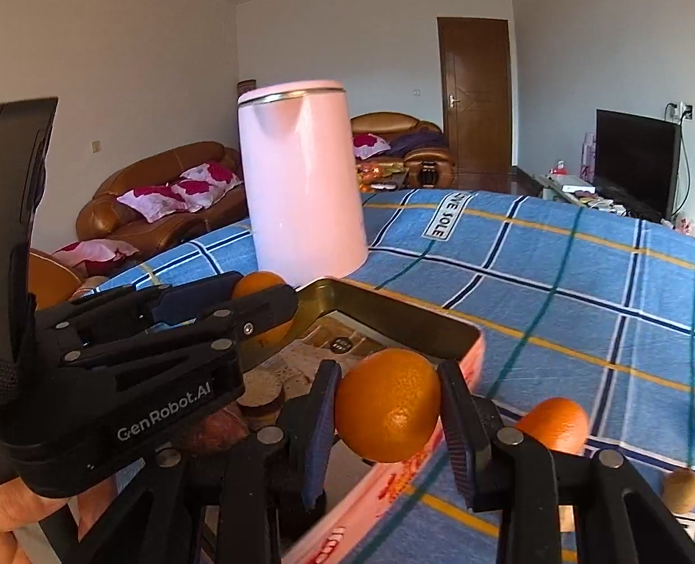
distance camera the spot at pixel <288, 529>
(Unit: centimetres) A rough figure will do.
14
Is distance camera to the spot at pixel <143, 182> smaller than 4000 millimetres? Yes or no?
Yes.
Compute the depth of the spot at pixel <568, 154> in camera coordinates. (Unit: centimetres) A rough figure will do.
230
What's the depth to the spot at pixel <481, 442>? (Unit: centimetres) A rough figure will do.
7
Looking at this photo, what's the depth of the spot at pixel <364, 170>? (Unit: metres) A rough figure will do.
2.10
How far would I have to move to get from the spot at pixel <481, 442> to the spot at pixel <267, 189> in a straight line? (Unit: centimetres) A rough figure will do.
33
